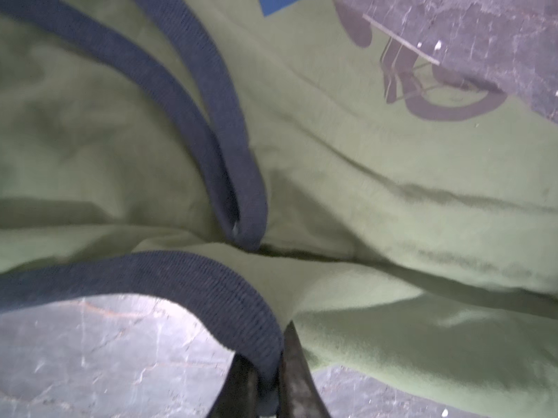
Range to point <460, 383>? Roughly is fine. Write numbers in words.
One hundred seventy millimetres.

Check whether point <167, 135> lies at a greater depth than point <330, 84>. Reply YES or NO.
NO.

Answer this for the image: point <512, 147> closer to the camera than point <368, 281>? Reply YES or NO.
NO.

